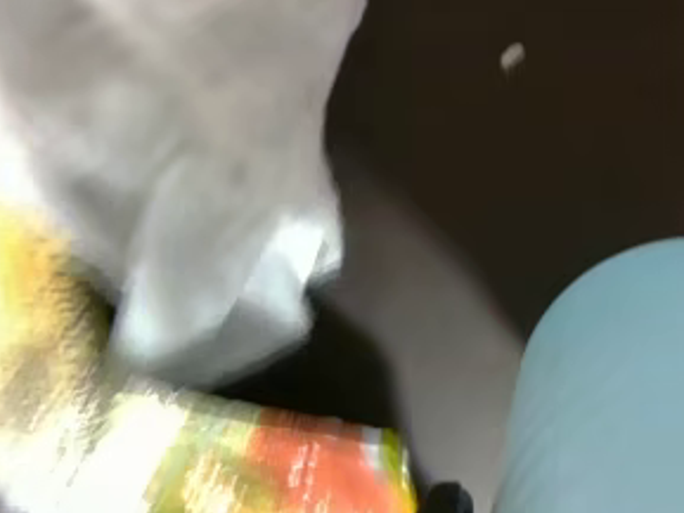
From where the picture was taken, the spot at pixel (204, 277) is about 12.8 cm away.
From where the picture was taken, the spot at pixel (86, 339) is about 12.2 cm away.
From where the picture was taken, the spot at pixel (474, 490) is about 16.3 cm away.
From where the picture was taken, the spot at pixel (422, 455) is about 16.4 cm away.
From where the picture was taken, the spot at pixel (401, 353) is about 16.2 cm away.
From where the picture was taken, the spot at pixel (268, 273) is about 13.7 cm away.
